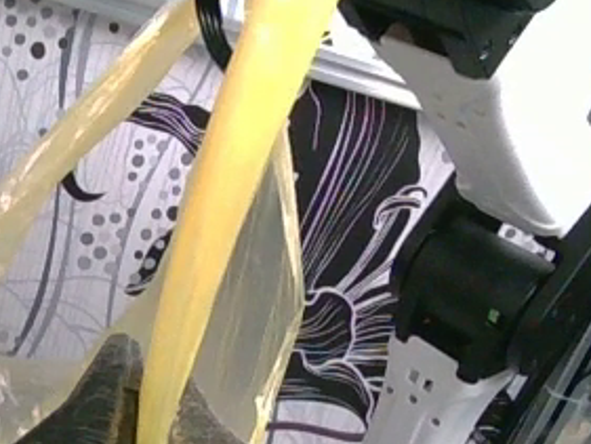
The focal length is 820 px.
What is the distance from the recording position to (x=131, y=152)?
818 millimetres

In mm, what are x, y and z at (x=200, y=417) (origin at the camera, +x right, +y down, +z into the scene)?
(-12, 25, 105)

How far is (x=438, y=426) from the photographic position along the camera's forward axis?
496 millimetres

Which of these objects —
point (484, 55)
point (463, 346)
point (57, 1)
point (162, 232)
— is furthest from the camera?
point (162, 232)

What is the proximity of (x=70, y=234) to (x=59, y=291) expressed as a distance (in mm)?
66

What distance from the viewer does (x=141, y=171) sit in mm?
824

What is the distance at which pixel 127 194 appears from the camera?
2.727ft

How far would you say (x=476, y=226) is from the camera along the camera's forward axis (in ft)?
1.617

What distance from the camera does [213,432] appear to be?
0.100m

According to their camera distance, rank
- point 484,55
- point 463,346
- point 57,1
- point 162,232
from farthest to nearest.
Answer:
point 162,232, point 57,1, point 463,346, point 484,55

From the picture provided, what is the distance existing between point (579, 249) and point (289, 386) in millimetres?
511

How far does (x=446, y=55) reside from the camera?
33.9 cm

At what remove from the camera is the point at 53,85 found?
2.577ft

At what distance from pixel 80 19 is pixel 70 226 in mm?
210

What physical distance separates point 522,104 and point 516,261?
5.02 inches

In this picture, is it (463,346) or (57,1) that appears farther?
(57,1)

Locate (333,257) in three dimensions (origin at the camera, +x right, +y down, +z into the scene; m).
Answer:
(0.037, 0.038, 0.873)

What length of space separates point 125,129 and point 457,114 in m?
0.488

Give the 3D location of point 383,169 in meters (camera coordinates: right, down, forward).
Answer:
(0.084, -0.051, 0.845)

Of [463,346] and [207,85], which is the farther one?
[207,85]

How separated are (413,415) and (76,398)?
0.417 m

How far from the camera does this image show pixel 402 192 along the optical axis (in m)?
0.855
